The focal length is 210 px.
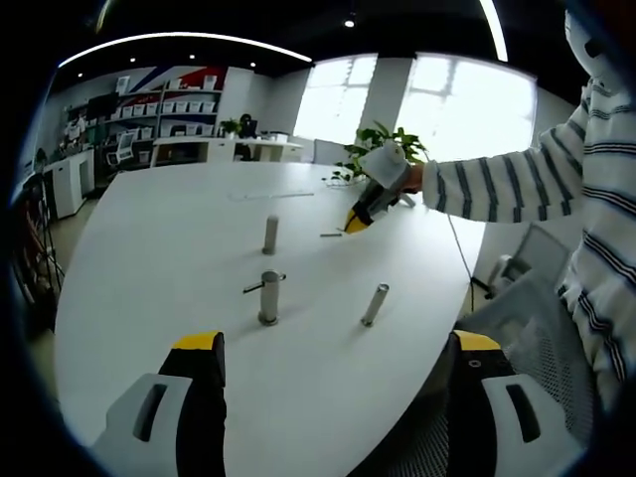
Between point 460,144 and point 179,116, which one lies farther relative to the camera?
point 179,116

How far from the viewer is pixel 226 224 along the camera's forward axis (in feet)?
1.325

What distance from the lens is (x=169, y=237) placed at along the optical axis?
31.0 centimetres

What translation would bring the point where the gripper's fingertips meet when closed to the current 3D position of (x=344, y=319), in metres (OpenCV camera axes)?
(0.012, 0.040, 0.147)

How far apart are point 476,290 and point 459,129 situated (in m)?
1.849

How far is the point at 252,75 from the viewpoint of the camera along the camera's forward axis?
3739 mm

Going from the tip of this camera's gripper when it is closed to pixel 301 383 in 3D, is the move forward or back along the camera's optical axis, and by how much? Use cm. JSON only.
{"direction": "forward", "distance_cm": 5.6}

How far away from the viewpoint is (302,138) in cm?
383.7

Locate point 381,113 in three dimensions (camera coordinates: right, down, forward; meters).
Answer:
(0.692, -1.834, 2.533)

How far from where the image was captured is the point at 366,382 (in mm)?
185

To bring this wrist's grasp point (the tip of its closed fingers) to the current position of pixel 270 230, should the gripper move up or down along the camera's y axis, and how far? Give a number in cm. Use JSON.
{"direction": "up", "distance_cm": 8.0}

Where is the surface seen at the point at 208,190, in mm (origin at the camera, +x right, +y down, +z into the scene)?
(-382, -164, 557)

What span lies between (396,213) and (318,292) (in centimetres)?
57.3

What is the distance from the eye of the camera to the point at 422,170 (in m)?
0.336

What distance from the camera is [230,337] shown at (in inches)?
7.62

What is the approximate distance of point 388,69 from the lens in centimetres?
223.3

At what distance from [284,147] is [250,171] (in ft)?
8.190

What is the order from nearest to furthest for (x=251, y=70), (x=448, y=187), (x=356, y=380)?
(x=356, y=380) → (x=448, y=187) → (x=251, y=70)

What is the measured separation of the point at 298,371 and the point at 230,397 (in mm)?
75

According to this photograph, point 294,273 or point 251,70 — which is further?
point 251,70

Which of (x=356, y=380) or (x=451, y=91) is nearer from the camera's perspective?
(x=356, y=380)

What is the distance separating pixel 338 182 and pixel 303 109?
369.0 cm

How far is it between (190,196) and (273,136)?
11.712 feet

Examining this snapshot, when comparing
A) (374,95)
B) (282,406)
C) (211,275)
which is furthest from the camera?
(374,95)

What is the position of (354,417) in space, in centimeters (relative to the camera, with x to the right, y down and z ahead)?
(2.1, 16.2, 14.6)

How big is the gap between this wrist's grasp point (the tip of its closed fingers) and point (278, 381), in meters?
0.105

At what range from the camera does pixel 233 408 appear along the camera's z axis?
0.414ft
